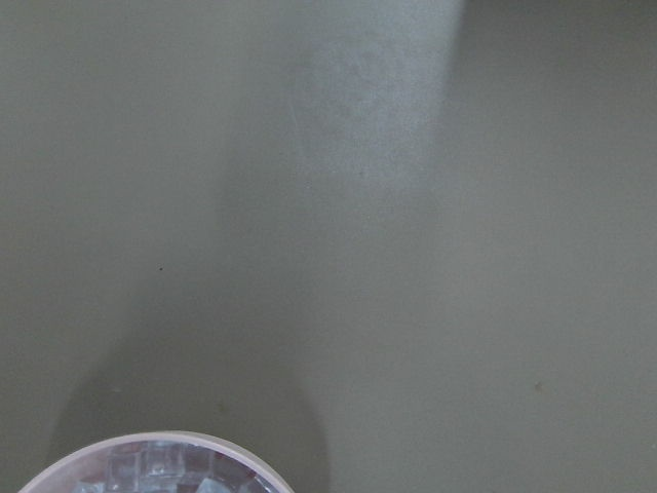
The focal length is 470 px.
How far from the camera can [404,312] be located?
365 millimetres

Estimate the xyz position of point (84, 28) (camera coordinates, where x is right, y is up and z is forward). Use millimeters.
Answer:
(-202, 179, 390)

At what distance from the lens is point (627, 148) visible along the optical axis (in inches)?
15.28

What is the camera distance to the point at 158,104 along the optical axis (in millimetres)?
382

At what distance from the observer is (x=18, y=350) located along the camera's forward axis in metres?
0.354

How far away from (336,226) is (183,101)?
16.0 centimetres

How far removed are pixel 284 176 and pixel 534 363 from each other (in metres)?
0.241

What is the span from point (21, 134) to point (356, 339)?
1.020 ft

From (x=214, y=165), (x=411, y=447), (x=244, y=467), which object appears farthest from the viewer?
(x=214, y=165)

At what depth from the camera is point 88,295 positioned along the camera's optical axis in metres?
0.361

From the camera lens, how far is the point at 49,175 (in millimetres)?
372

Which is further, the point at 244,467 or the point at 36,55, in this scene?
the point at 36,55

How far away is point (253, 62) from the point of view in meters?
0.390

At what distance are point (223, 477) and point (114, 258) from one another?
181mm

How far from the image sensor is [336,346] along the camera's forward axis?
36.1 centimetres

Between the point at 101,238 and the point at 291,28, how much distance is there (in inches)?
9.01

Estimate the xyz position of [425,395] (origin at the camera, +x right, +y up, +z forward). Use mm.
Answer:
(72, -114, 357)

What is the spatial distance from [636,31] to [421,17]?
0.186 meters

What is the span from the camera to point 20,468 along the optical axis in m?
0.342

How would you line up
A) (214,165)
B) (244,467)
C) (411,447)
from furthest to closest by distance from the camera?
(214,165), (411,447), (244,467)

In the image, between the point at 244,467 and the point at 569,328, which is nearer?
the point at 244,467

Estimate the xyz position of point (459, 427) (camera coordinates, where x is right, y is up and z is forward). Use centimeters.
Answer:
(9.7, -13.7, 35.5)
